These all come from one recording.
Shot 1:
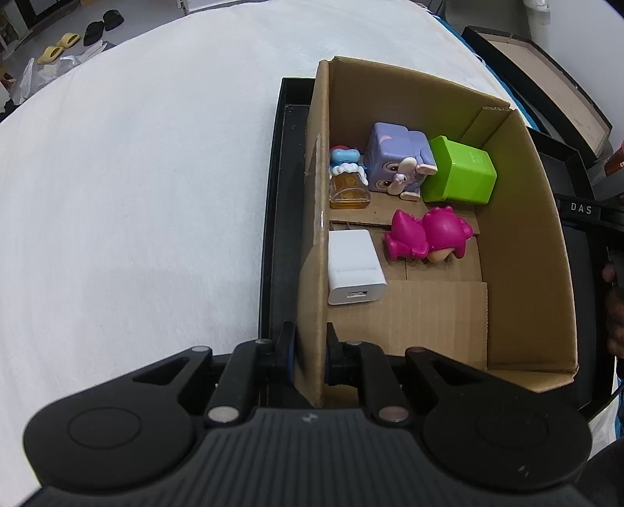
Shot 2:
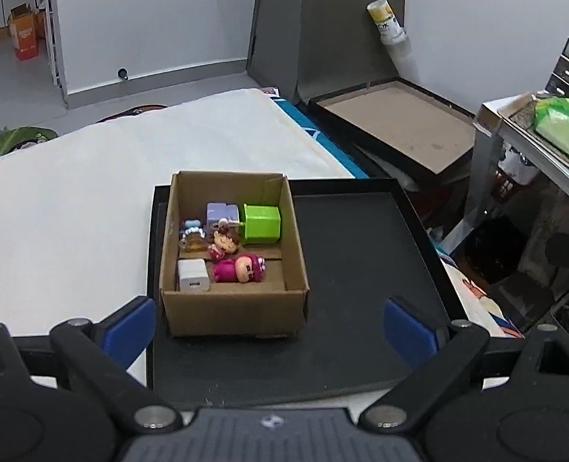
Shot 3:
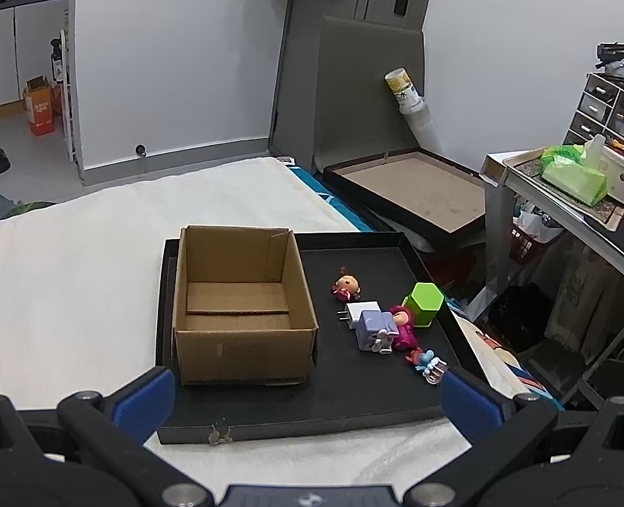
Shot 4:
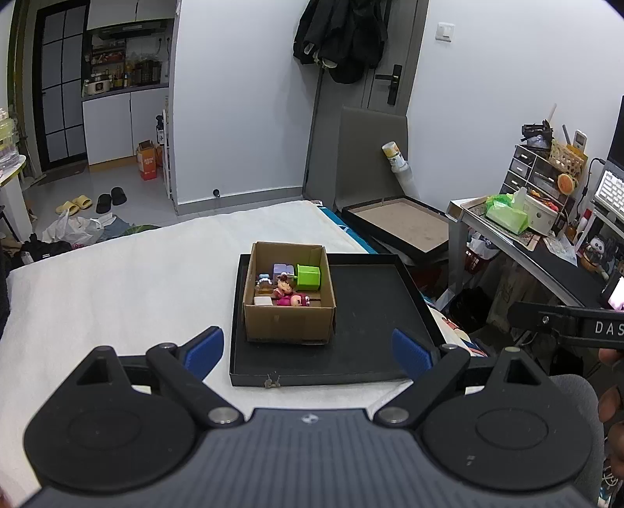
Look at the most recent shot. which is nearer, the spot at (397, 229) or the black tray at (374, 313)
The closer one is the black tray at (374, 313).

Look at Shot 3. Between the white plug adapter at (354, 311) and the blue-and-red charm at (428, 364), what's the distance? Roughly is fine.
My estimate is 125 mm.

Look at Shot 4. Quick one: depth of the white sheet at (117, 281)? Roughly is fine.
579 mm.

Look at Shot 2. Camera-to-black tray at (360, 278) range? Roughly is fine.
It's 548 mm away.

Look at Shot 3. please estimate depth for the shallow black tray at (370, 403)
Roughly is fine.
487 mm.

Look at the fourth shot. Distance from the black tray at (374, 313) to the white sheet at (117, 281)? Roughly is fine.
Looks like 601 mm.

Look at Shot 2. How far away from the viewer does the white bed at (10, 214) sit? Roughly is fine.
Depth: 518 mm.

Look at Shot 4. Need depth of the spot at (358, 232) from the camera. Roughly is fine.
About 970 mm.

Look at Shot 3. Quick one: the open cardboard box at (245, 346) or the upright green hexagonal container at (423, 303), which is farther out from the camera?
The upright green hexagonal container, by depth.

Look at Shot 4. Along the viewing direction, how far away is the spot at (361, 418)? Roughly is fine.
It's about 57 mm away.

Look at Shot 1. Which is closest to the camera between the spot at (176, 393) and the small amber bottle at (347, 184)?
The spot at (176, 393), by the look of it.

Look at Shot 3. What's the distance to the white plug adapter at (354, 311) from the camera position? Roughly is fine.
About 582 mm.

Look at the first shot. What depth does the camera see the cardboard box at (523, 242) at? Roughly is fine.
163 mm or so.

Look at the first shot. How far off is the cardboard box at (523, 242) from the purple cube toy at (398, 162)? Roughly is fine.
Approximately 107 mm.

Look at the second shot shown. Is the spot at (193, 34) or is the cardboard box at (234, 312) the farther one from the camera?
It's the spot at (193, 34).

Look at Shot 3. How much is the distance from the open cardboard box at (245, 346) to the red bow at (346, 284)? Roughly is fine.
Estimated: 230 mm.

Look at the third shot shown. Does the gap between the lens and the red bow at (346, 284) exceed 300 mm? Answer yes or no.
Yes

